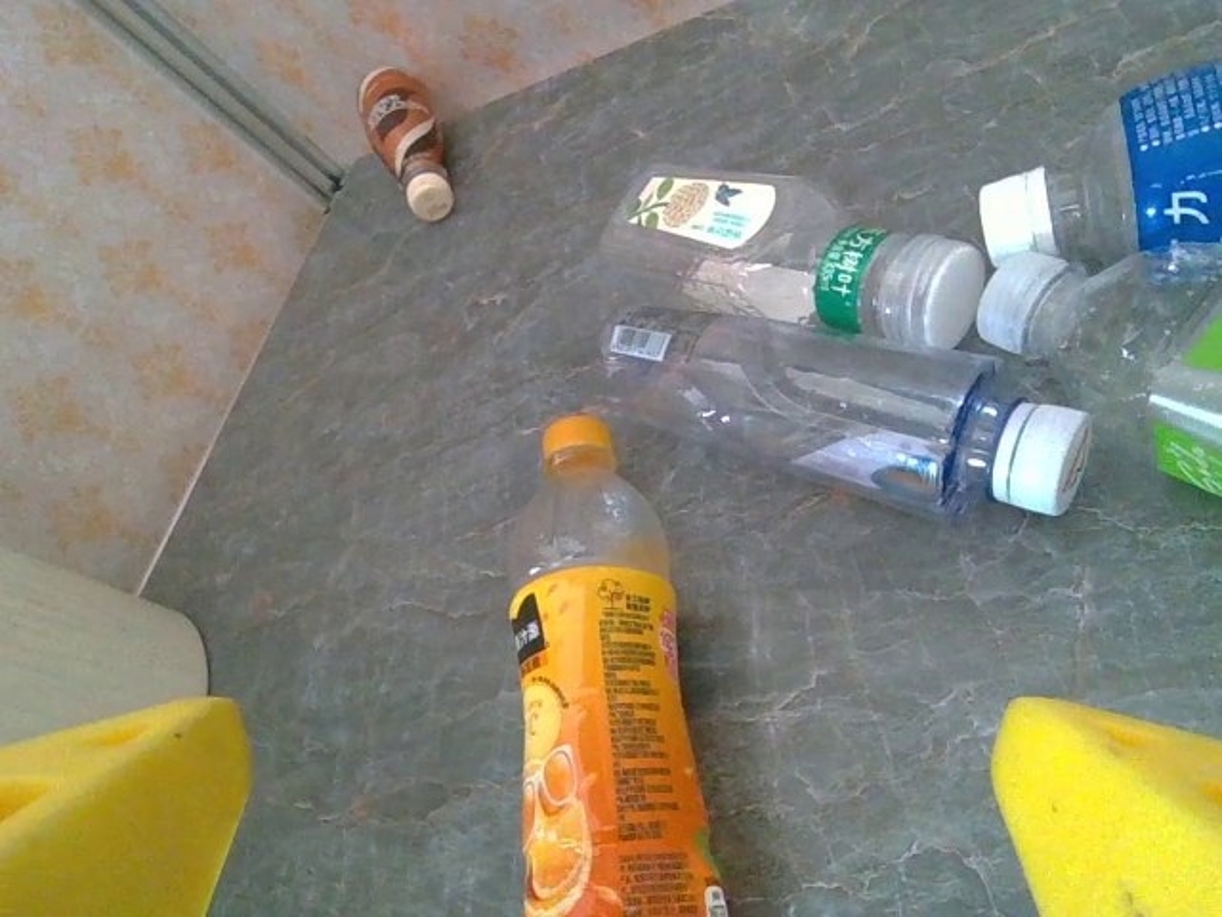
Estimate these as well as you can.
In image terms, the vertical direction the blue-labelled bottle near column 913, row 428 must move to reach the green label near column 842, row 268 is up.
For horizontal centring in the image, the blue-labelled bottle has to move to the left.
